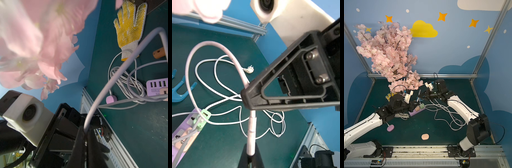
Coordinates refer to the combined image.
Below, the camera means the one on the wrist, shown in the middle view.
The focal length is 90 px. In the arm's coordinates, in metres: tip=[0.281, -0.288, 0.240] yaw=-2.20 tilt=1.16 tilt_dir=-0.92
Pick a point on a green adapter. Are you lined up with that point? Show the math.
Green adapter: pixel (200, 125)
Where the gripper would land if lowered straight down: (204, 154)
Error right in the image ≈ -0.036 m
Error up in the image ≈ 0.051 m
Image right, in the arm's axes = (cos(yaw), sin(yaw)) = (cos(-2.20), sin(-2.20)) = (-0.589, -0.808)
Image up, in the arm's axes = (-sin(yaw), cos(yaw)) = (0.808, -0.589)
Move = error right × image right + error up × image up = -0.036 × (-0.589, -0.808) + 0.051 × (0.808, -0.589) = (0.062, -0.001) m
Goal = tip + move = (0.281, -0.288) + (0.062, -0.001) = (0.343, -0.289) m
Length of the move = √(0.062² + (-0.001)²) = 0.062 m
Lined up (within 0.02 m)? 0.062 ≥ 0.02, so no
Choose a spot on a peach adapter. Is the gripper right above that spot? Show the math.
Peach adapter: pixel (191, 141)
Where the gripper would land if lowered straight down: (204, 154)
Error right in the image ≈ -0.044 m
Error up in the image ≈ 0.023 m
Image right, in the arm's axes = (cos(yaw), sin(yaw)) = (cos(-2.20), sin(-2.20)) = (-0.589, -0.808)
Image up, in the arm's axes = (-sin(yaw), cos(yaw)) = (0.808, -0.589)
Move = error right × image right + error up × image up = -0.044 × (-0.589, -0.808) + 0.023 × (0.808, -0.589) = (0.044, 0.022) m
Goal = tip + move = (0.281, -0.288) + (0.044, 0.022) = (0.325, -0.266) m
Length of the move = √(0.044² + 0.022²) = 0.049 m
Lined up (within 0.02 m)? 0.049 ≥ 0.02, so no
